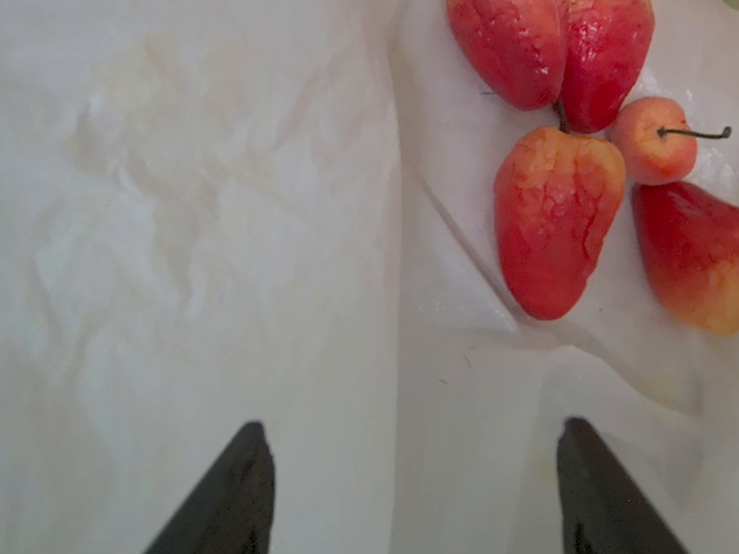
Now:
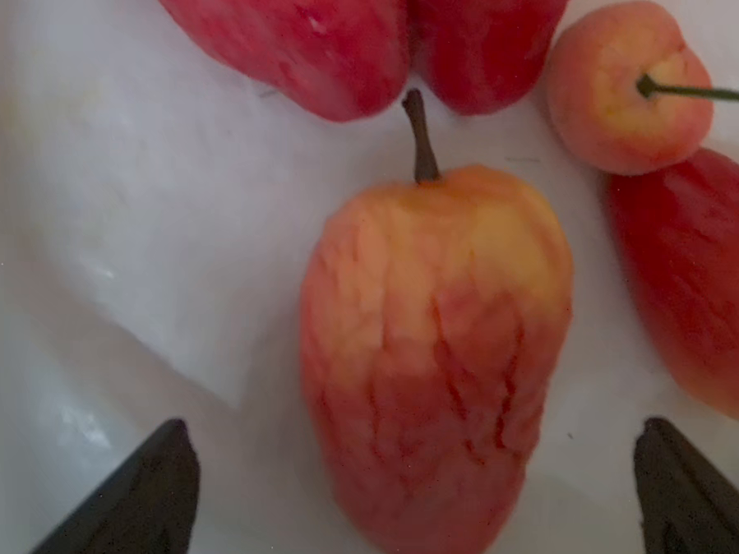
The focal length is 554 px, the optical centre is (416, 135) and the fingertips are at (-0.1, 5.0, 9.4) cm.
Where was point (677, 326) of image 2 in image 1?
[662, 259]
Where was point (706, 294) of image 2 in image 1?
[677, 240]
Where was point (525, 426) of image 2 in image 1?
[595, 244]
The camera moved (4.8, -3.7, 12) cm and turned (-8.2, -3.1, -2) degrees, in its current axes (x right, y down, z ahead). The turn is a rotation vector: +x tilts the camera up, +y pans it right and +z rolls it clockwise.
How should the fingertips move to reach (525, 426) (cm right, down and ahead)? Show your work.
Match in image 1: (595, 244)
Lens distortion: small
Corrected for the turn = (595, 244) rotated by (8.2, 3.1, 2) degrees = (623, 171)
Shift in y = 171 - 426 = -255 px
Pixels from centre = 171 - 135 = 36 px
Depth = (focal length · move down - pixels from centre · move ahead) / shift = (554 · (-3.7) - 36 · 12) / (-255) = (-2049.8 - 432) / (-255) = -2481.8 / (-255) = 9.7 cm
Right of the camera ≈ 1.9 cm
Down from the camera ≈ 4.8 cm
From the fingertips = (right, down, depth) - fingertips = (1.9, 4.8, 9.7) - (-0.1, 5.0, 9.4) = (2.0, -0.2, 0.3) cm
Between the fingers? maybe
